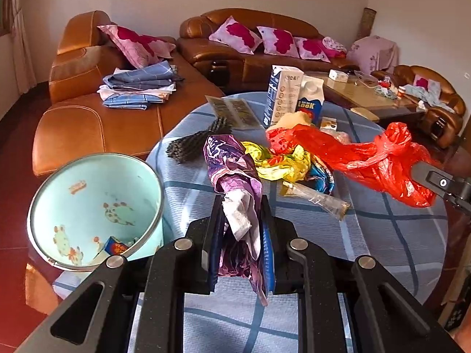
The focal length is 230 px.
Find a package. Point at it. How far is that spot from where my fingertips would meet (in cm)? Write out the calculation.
Where the fingertips would meet: at (239, 205), depth ~ 13.1 cm
Package: at (283, 87), depth ~ 41.9 cm
Ahead = object depth - fingertip depth = 41.9 - 13.1 = 28.8 cm
Right of the fingertips ~ 8.4 cm
Down from the fingertips ~ -14.9 cm
Distance = sqrt(ahead**2 + right**2 + down**2) = sqrt(28.8**2 + 8.4**2 + (-14.9)**2) = 33.5 cm
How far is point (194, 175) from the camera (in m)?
0.311
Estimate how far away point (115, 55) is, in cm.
118.9
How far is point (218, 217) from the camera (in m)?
0.094
